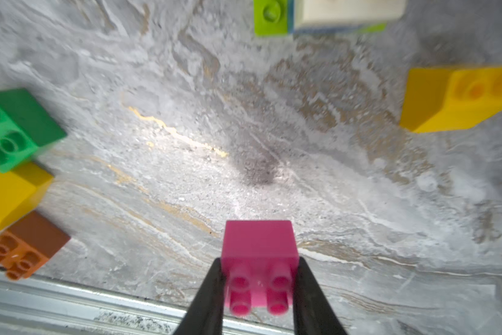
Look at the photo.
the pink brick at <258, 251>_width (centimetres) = 3.0
